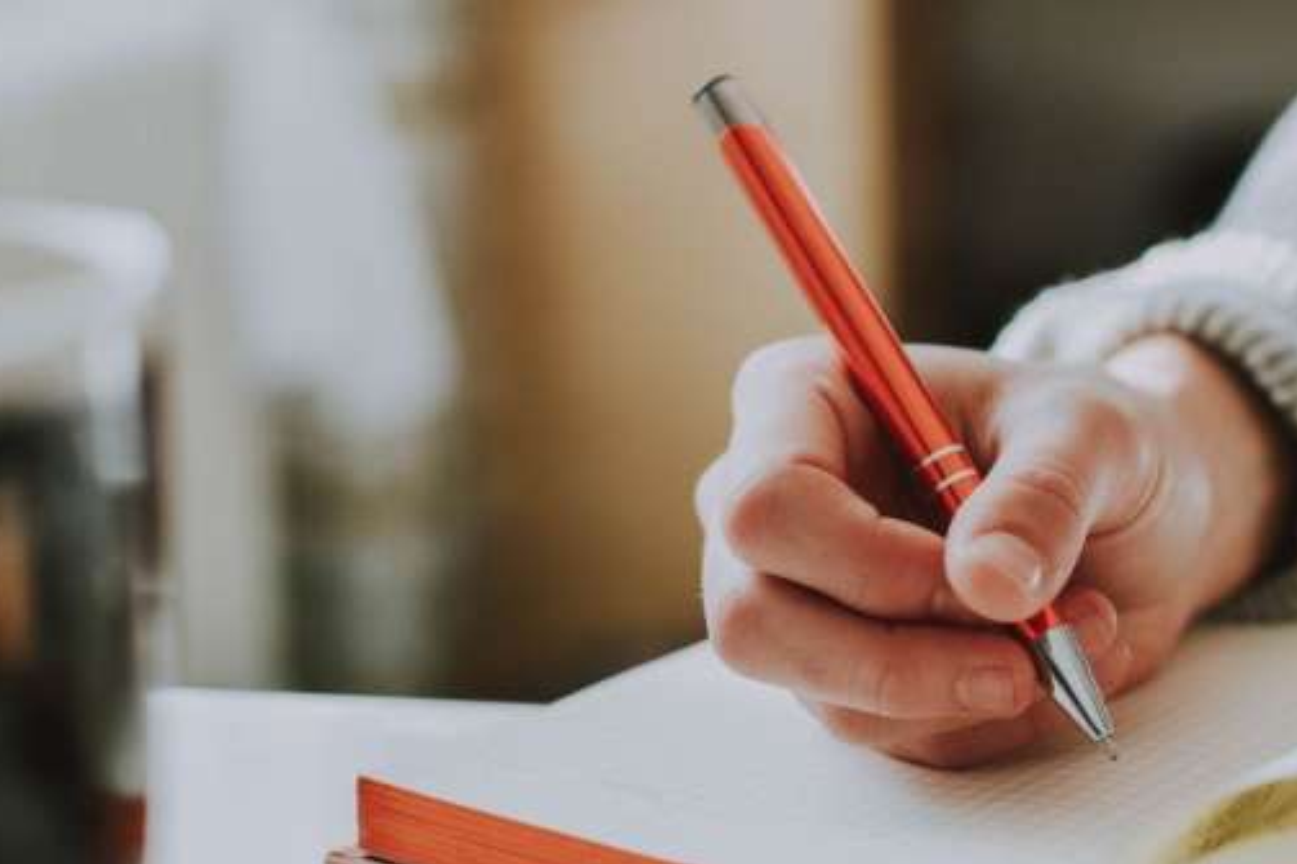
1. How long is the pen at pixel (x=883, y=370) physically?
132 mm
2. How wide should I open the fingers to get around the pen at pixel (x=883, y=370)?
9 mm
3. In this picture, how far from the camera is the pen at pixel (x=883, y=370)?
540 mm
